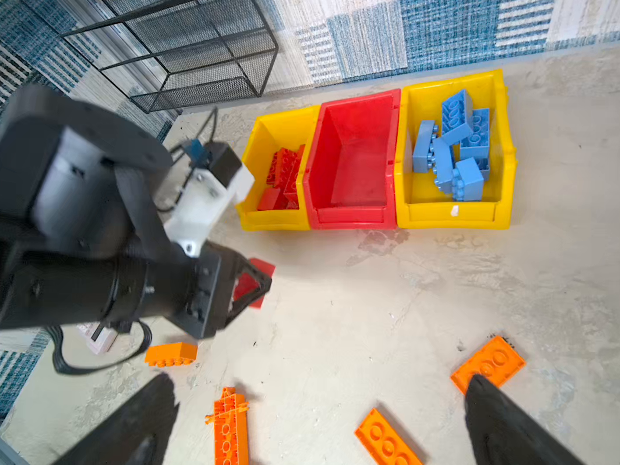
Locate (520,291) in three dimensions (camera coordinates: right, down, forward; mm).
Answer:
(229, 60, 314)

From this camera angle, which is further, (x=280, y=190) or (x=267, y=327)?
(x=280, y=190)

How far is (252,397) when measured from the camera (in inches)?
14.99

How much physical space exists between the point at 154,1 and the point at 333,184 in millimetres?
496

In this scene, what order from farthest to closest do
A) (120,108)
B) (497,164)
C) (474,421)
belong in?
1. (120,108)
2. (497,164)
3. (474,421)

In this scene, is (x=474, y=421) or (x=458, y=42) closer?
(x=474, y=421)

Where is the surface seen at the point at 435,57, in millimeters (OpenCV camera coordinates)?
(225, -292, 519)

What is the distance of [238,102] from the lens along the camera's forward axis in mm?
722

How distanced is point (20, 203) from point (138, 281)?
76 mm

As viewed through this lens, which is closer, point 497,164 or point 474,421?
point 474,421

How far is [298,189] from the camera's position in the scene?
1.339 ft

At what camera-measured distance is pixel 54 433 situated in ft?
1.582

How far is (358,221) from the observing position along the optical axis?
39.5 cm

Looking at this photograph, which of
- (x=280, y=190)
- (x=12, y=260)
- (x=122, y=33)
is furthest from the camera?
(x=122, y=33)

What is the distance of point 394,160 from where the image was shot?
0.354 meters

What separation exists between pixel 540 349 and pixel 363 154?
1.090 feet

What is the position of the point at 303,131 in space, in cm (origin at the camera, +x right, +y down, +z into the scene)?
(-1.0, -16.1, 50.2)

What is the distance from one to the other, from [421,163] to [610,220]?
21.1cm

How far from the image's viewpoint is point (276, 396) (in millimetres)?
369

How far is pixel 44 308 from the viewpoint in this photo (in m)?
0.161

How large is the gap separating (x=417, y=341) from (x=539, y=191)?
0.227 metres

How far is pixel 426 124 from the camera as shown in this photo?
0.415 metres

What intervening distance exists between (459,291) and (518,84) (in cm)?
31.3
